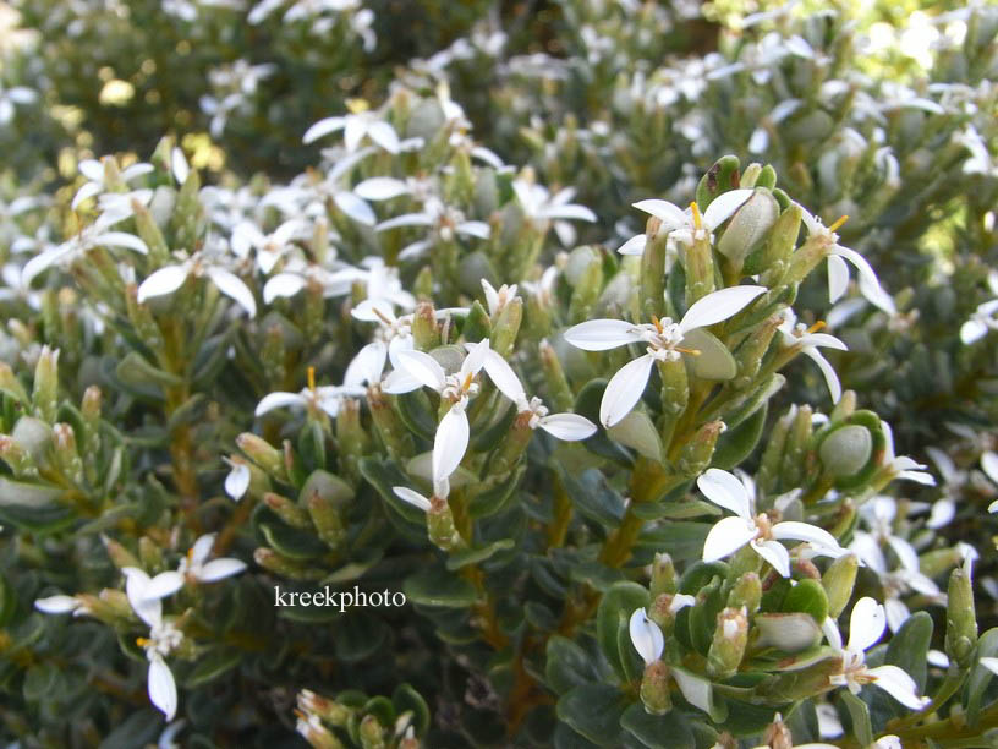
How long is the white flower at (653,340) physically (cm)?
1.5 cm
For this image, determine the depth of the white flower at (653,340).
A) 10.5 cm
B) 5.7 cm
A)
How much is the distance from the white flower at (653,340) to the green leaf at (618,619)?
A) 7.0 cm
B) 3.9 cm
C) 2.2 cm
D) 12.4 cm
C)
